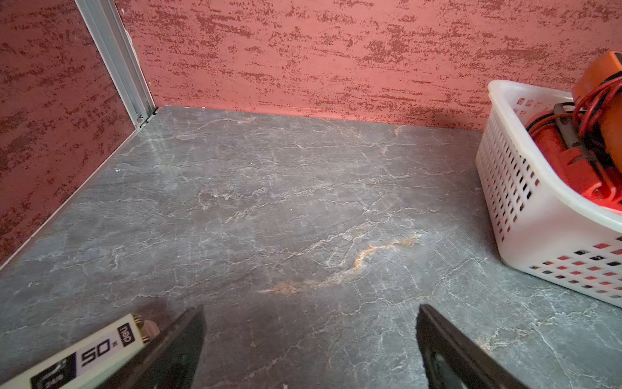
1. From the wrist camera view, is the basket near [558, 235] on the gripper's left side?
nope
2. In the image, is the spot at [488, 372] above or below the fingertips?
below
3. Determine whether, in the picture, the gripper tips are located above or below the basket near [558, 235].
below
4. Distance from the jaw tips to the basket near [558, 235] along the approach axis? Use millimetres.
about 74 millimetres
